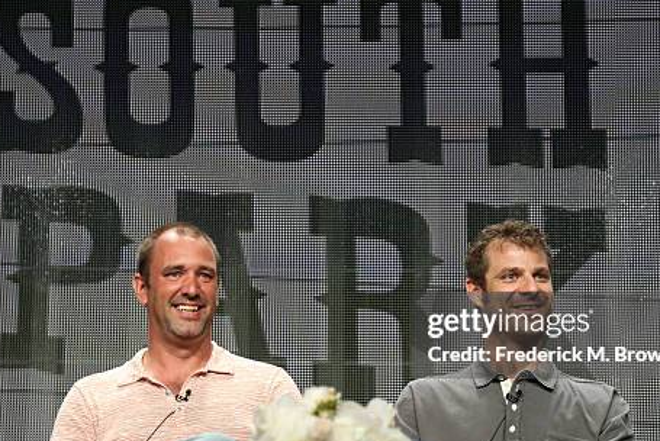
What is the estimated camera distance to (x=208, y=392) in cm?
396

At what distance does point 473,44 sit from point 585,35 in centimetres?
36

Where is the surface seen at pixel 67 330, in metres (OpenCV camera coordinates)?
(-0.86, 0.36, 4.67)

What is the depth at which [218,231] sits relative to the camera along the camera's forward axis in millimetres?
4645

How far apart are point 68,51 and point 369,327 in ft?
4.44

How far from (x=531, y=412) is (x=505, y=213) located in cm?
86

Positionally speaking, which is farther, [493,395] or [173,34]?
[173,34]

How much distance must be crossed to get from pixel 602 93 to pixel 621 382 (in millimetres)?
930

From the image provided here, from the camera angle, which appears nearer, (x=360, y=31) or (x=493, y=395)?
(x=493, y=395)

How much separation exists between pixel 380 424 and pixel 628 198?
2.24m

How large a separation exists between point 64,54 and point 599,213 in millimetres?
1837

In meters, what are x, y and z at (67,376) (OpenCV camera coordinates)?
(-0.85, 0.51, 4.64)

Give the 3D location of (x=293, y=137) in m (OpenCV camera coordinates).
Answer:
(-0.12, -0.27, 4.69)

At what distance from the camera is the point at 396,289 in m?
4.61

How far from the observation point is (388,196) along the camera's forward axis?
4.63m

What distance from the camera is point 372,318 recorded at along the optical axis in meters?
4.62

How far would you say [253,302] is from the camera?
4.64 meters

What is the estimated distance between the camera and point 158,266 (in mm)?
4155

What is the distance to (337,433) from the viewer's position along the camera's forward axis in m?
2.53

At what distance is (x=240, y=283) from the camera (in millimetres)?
4643
